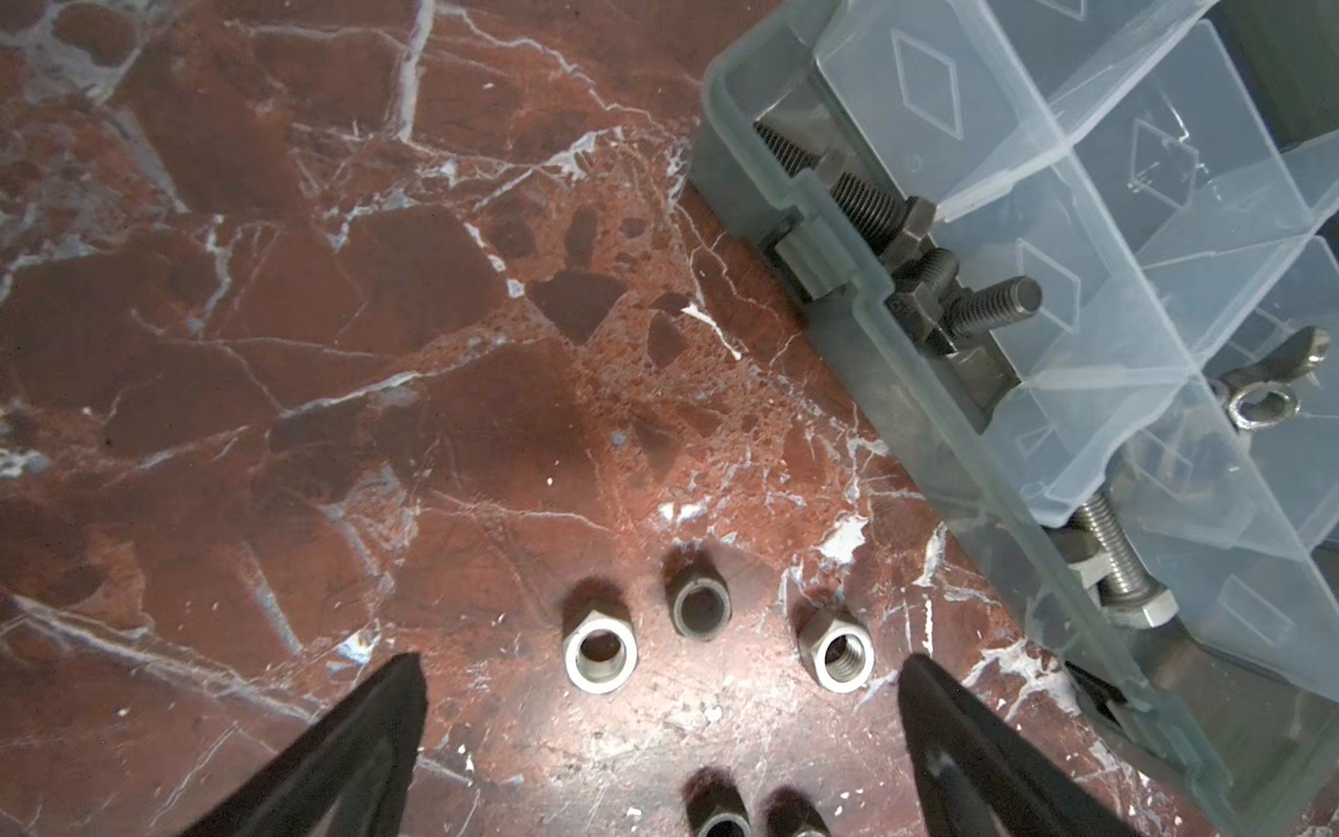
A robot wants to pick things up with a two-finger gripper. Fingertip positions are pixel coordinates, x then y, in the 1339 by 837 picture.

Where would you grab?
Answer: [[520, 643], [672, 645]]

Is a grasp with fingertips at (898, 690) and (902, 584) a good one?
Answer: No

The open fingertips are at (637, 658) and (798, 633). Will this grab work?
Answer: No

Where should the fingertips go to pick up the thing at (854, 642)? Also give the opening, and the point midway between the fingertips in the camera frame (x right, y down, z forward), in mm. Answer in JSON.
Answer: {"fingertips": [[788, 697], [869, 589]], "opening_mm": 49, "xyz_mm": [62, 80, 178]}

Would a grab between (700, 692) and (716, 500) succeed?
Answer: Yes

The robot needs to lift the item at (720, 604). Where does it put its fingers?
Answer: [[679, 674], [711, 519]]

